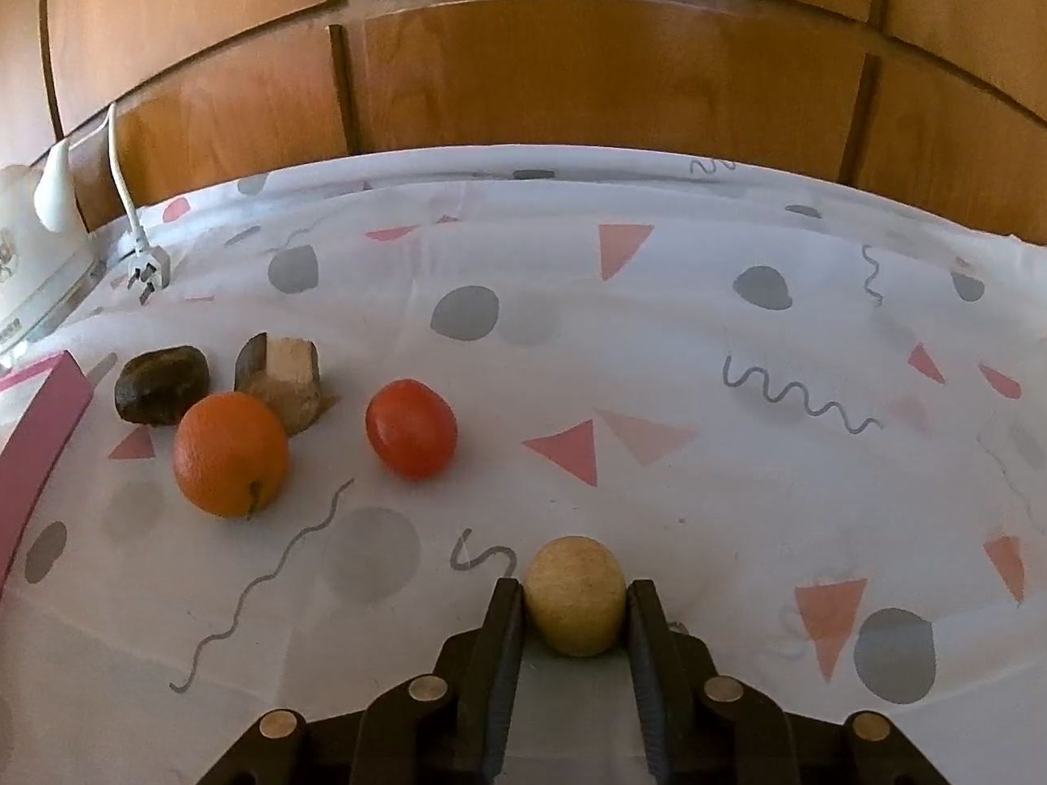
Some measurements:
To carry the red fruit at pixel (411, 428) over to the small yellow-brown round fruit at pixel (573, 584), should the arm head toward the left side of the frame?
no
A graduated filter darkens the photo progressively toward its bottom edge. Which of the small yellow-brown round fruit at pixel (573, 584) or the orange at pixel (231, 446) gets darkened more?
the small yellow-brown round fruit
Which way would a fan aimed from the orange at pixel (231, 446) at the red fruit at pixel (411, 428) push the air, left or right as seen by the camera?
right
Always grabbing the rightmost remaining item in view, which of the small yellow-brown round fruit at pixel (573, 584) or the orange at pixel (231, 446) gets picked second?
the orange
